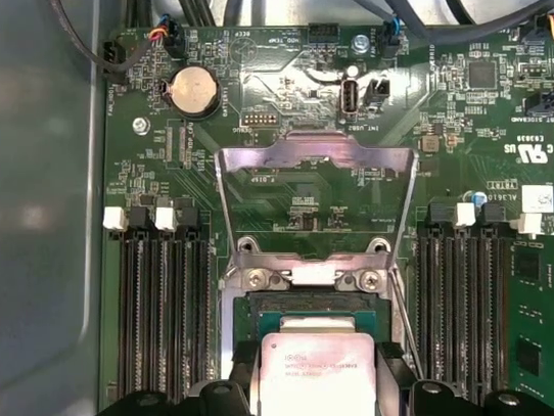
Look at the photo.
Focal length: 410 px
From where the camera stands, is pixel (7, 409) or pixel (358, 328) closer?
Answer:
Pixel (7, 409)
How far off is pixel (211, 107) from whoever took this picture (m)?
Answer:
0.170 m
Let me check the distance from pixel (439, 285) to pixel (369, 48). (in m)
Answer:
0.104 m
